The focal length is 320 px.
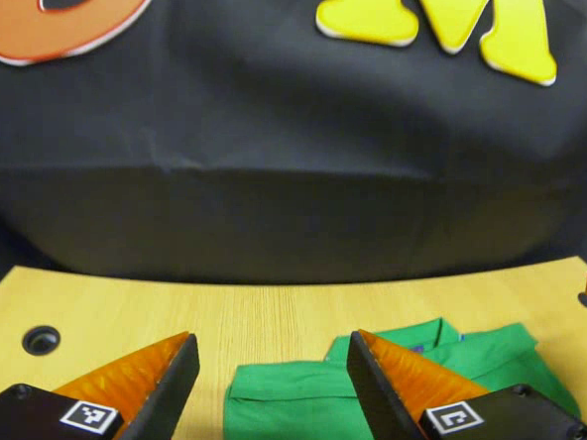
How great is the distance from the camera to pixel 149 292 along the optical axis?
14.11 inches

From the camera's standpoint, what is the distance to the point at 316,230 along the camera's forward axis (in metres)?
0.362

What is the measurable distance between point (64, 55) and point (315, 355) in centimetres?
44.9

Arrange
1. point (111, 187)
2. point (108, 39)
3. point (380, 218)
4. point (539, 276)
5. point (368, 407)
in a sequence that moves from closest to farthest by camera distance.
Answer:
point (368, 407)
point (108, 39)
point (111, 187)
point (380, 218)
point (539, 276)

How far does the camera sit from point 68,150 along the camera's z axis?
0.905 ft

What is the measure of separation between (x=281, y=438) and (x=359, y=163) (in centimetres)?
30.9

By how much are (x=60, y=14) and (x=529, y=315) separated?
28.36 inches

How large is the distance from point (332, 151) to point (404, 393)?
26.8 cm

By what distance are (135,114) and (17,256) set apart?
0.327 meters

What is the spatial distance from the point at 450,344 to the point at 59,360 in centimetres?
42.5

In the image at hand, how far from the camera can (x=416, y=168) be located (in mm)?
331

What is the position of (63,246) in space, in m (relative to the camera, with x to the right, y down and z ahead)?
(-0.301, 0.041, 0.337)

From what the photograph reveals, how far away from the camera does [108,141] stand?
0.281 m

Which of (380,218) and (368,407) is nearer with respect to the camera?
(368,407)

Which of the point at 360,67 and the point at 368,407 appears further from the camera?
the point at 360,67

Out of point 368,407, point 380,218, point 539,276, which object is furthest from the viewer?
point 539,276

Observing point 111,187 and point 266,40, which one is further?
point 111,187

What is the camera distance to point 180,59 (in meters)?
0.258

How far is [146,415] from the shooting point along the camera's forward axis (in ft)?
0.237

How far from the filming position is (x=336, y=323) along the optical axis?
1.115ft

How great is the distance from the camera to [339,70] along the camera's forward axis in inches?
10.82

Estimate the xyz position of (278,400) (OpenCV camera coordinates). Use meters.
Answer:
(-0.012, 0.186, 0.244)

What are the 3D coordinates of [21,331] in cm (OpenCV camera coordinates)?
(-31.9, 15.4, 24.8)
